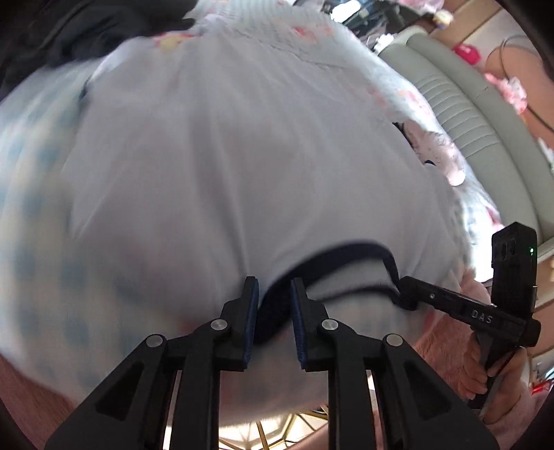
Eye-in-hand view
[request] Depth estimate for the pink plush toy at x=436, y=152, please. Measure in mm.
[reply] 342 millimeters.
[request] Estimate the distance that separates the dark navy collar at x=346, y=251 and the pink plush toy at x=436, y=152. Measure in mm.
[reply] 408 millimeters.
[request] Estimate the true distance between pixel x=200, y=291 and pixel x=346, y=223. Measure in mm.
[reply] 116 millimeters.
